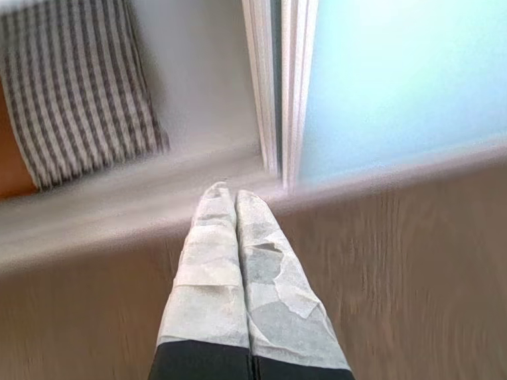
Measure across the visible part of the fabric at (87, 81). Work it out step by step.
True size ≈ 22.6 cm
Endpoints: (8, 104), (140, 66)
Apparent size = √((140 - 8)² + (104 - 66)²) = 137 px
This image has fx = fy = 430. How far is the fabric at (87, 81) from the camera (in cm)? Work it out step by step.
Depth = focal length × true size / apparent size = 430 × 22.6 / 137 = 70.9 cm
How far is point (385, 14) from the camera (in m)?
0.342
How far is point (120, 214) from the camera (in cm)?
76.7
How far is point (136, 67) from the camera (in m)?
0.714
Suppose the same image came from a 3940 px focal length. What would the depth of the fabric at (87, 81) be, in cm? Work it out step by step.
Depth = focal length × true size / apparent size = 3940 × 22.6 / 137 = 650.0 cm
